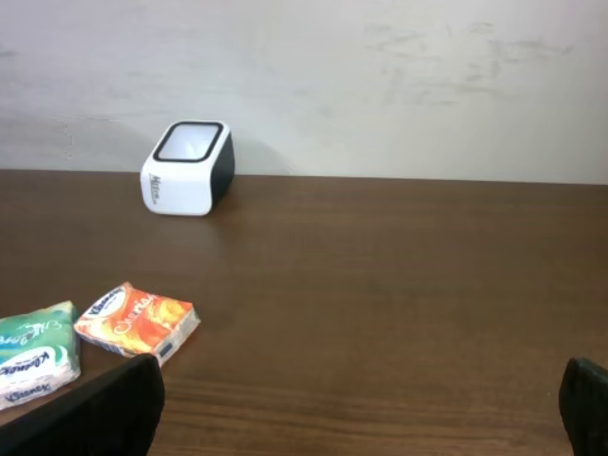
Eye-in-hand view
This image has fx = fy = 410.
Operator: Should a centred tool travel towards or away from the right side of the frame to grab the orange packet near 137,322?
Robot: away from
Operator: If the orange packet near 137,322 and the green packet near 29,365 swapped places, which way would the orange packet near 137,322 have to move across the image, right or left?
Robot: left
